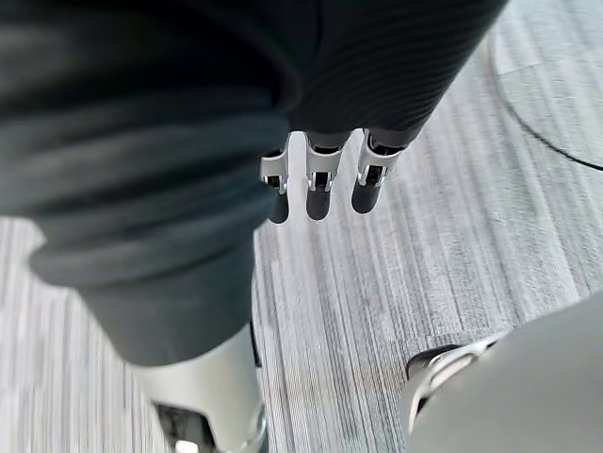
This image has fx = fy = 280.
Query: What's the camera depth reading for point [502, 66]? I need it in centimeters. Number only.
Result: 57.1
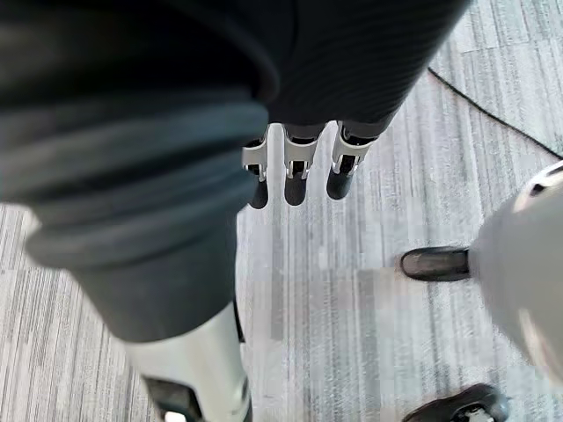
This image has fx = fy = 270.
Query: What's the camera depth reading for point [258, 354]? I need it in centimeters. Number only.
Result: 60.9
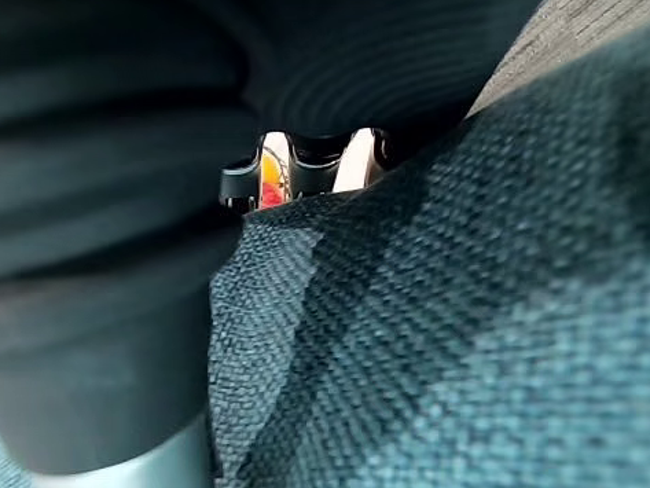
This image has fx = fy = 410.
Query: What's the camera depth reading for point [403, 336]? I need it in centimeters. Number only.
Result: 8.0
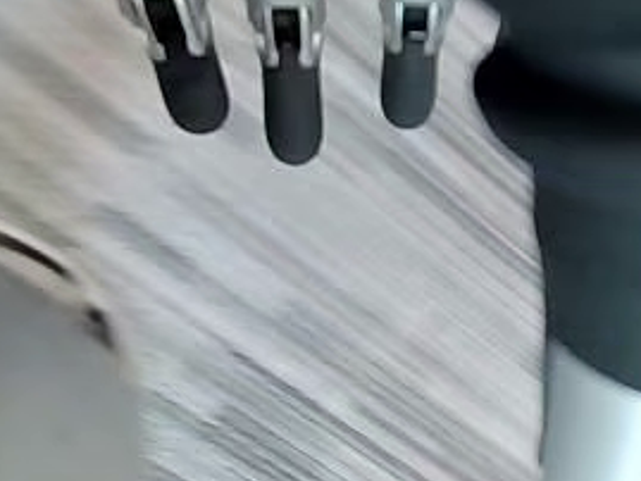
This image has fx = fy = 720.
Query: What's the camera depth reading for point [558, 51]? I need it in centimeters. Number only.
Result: 6.3
